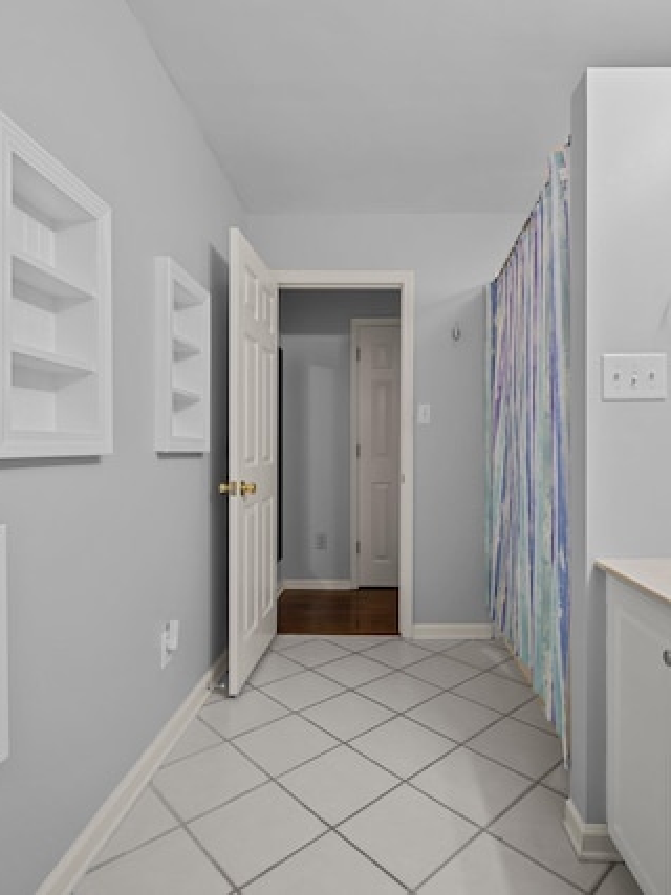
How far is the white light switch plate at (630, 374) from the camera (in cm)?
148.4
